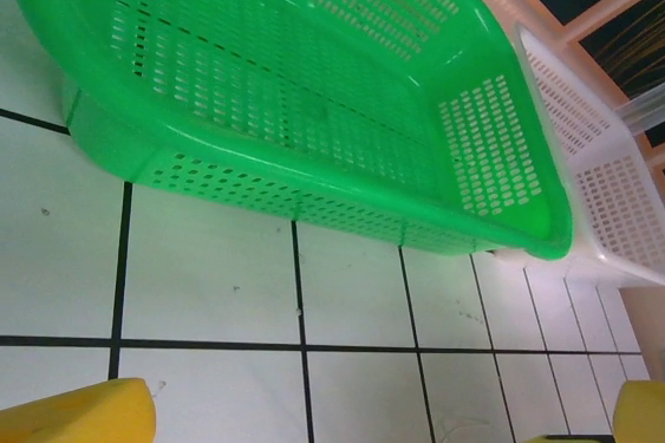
| TCP correction for the green basket near (337, 88) | 3.5cm to the left, then 0.9cm up. |
| forward gap from the gripper tips along the gripper's axis to the green basket near (337, 88) | 32.4cm. |
